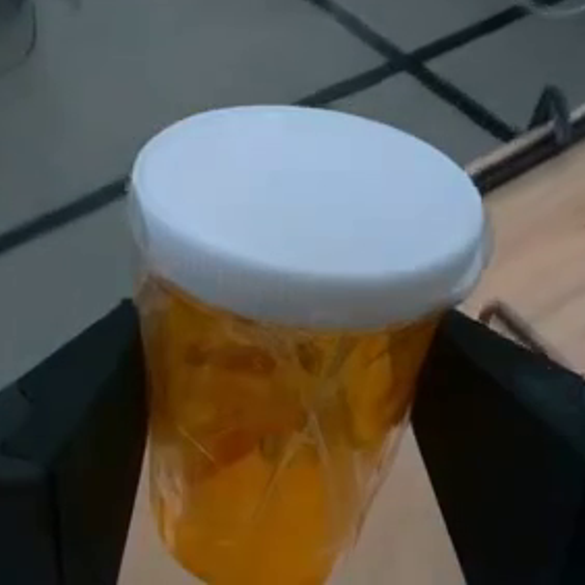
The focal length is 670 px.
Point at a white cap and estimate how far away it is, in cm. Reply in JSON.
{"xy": [310, 223], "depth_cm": 8.3}
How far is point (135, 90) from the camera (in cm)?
218.8
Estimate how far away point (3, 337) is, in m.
1.594
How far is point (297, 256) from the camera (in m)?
0.078
